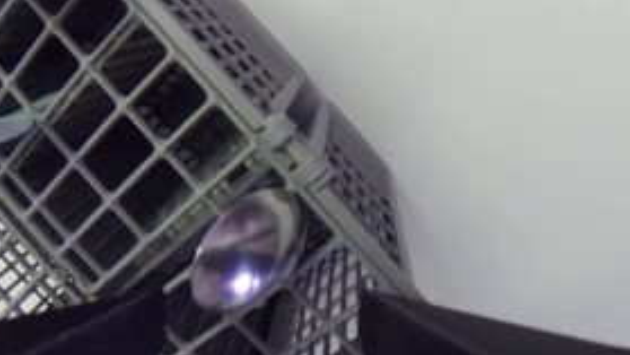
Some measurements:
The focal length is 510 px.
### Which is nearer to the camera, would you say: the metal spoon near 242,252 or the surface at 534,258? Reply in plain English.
It looks like the metal spoon near 242,252 is nearer.

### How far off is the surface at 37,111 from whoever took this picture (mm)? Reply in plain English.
Approximately 123mm.

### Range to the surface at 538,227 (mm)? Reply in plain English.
Looks like 246mm.

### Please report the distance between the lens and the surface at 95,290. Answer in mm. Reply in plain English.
It's 136mm away.

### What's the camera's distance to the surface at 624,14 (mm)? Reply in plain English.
Roughly 208mm.

